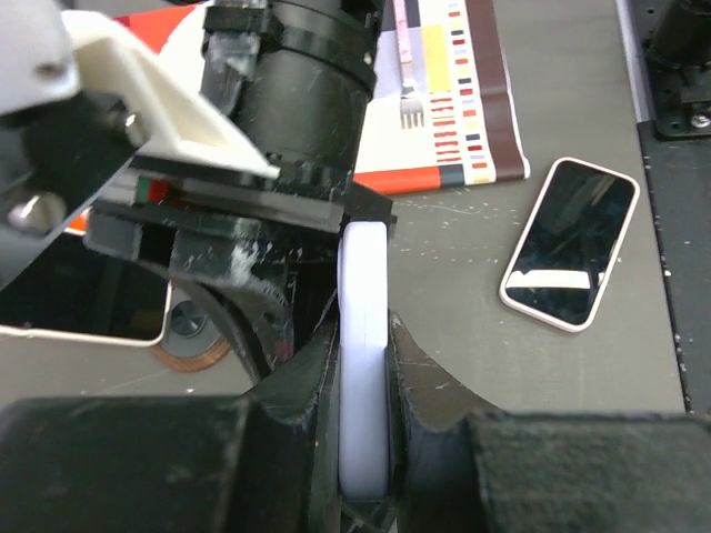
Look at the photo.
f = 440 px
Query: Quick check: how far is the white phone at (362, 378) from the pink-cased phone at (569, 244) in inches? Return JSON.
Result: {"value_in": 12.6}
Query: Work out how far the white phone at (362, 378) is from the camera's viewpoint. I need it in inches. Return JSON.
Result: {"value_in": 4.1}
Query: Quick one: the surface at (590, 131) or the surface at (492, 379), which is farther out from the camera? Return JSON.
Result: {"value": "surface at (590, 131)"}
